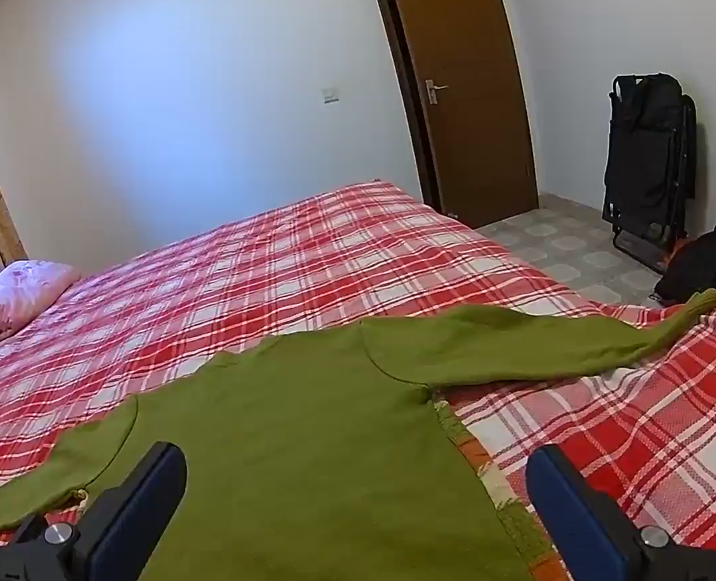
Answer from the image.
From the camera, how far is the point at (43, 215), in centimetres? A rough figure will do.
204 cm
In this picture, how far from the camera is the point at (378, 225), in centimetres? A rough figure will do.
98 cm
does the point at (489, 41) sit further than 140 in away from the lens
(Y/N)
N
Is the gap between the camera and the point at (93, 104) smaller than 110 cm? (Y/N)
N
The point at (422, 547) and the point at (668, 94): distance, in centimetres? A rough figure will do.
198 cm
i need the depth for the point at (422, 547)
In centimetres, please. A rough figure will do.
26 cm
